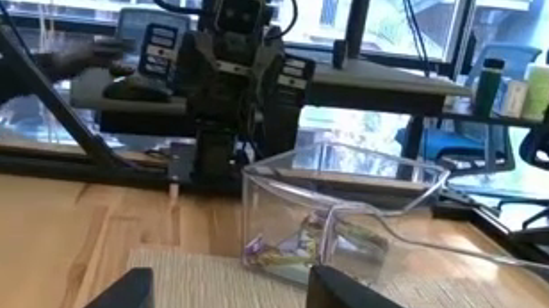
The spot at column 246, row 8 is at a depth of 25 inches.
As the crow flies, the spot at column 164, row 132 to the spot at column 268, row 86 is 13 inches.
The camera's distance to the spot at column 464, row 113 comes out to 103 inches.
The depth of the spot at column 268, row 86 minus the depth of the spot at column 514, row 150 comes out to -120 inches.
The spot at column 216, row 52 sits 25 inches from the camera.
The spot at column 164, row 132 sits 36 inches from the camera.
